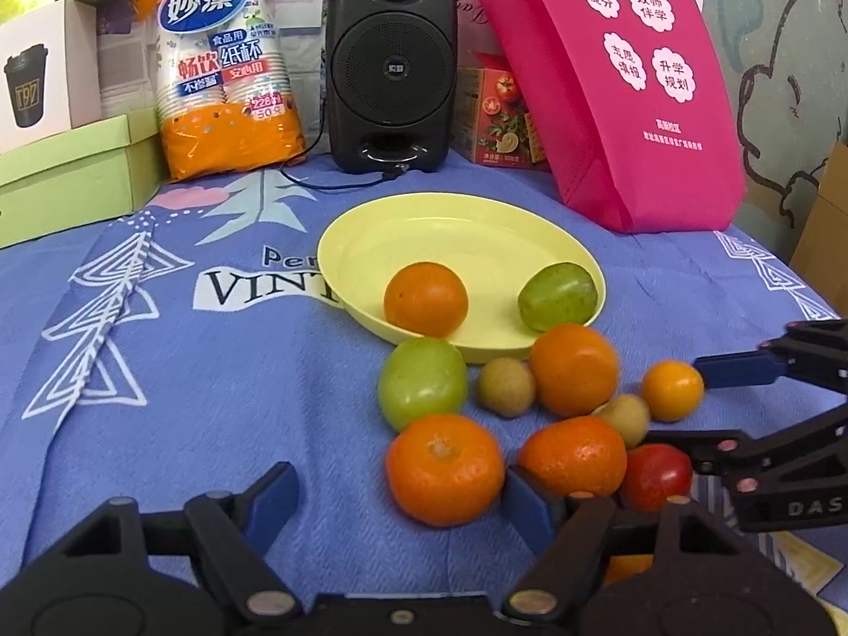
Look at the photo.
With respect to the picture, does the yellow plate near (444, 232) head down or up to reach the mandarin?
(a) down (b) up
Answer: (a) down
Which way along the image's horizontal axis does the green fruit near (558, 296) need to go to meet the black speaker? Choose left or right.
(a) left (b) right
Answer: (a) left
right or left: where does the mandarin have to go to get to the green box near (35, 196)?
(a) left (b) right
Answer: (a) left
Relative to the camera, is the black speaker closer or farther than the green fruit near (558, 296)?
(a) closer (b) farther
Answer: (b) farther
To get the pink bag near (636, 100) onto the mandarin, is the required image direction down or up?
(a) up (b) down
Answer: (b) down
Destination is the pink bag near (636, 100). Moving the mandarin there: closer to the camera or farther from the camera?
(a) closer (b) farther
Answer: (b) farther
To put the mandarin at the green box near (35, 196), which way in the frame must it move? Choose up or down.
(a) up (b) down
Answer: (a) up
In the wrist camera image, does the pink bag near (636, 100) need to be moved right or left to be at the mandarin?
(a) right (b) left
Answer: (b) left
